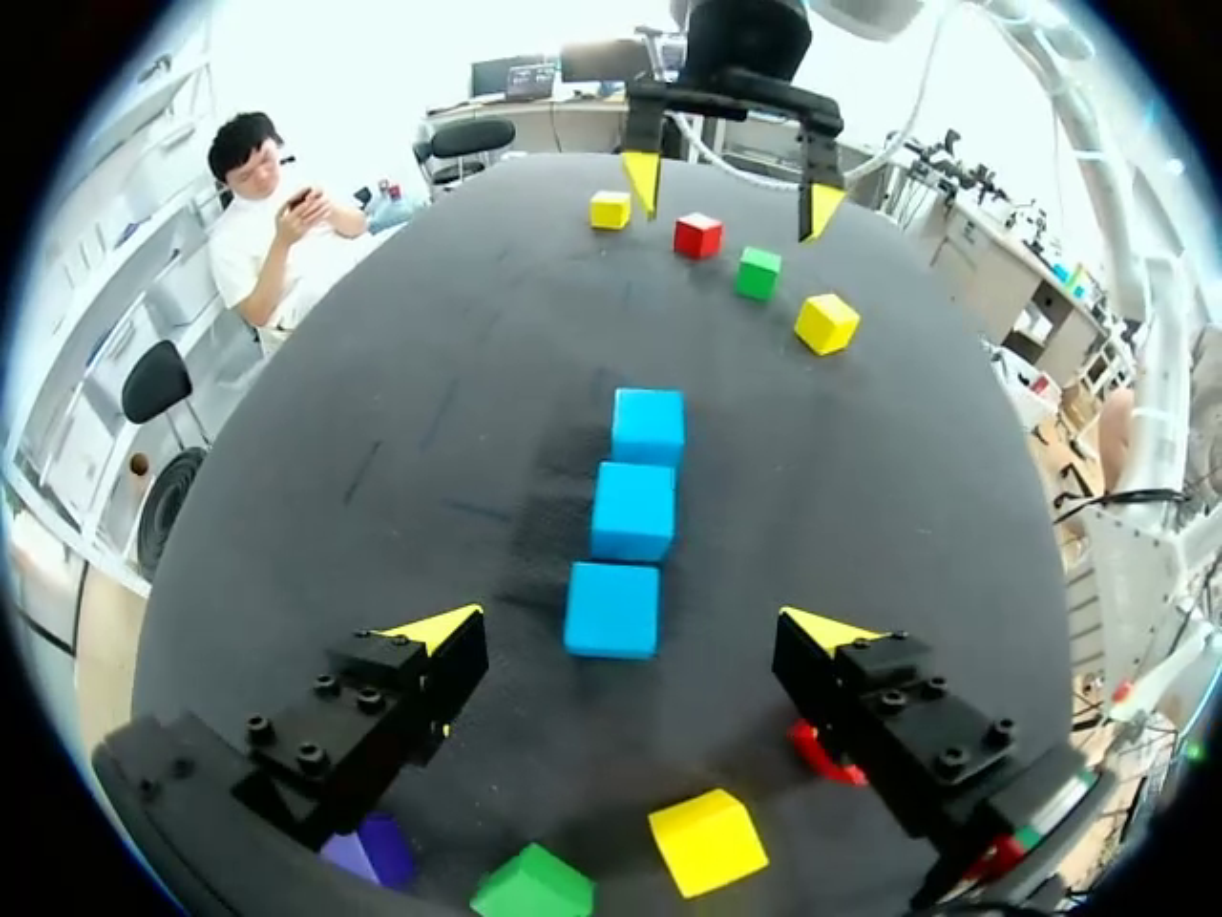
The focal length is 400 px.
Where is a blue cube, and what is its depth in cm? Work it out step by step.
Pixel: (613, 597)
Opposite edges: (567, 608), (657, 614)
Span in the image = √((657 − 567)² + (614 − 608)²) = 90 px
Real span ≈ 3.0 cm
Distance from the camera = focal length × real span ÷ span in the image = 400 × 3.0 ÷ 90 = 13.3 cm
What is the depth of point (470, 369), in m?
0.228
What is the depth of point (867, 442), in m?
0.213
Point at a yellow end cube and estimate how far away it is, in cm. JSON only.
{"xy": [829, 323], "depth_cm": 23.1}
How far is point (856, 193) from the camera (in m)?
1.945
